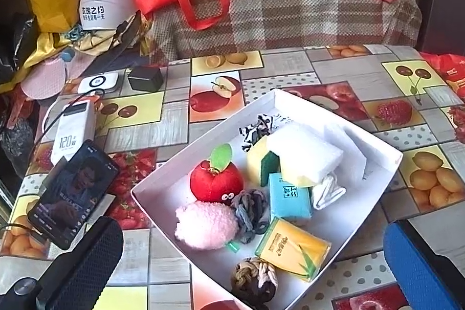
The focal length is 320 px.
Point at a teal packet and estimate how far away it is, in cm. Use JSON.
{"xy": [289, 196], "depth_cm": 39.1}
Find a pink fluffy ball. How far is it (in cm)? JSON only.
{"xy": [206, 225], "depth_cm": 35.2}
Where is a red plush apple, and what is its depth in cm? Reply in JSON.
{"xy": [215, 180], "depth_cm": 39.7}
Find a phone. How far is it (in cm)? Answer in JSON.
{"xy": [72, 193], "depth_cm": 38.8}
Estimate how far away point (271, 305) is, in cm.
31.4
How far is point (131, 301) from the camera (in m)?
0.320
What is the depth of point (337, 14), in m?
0.745
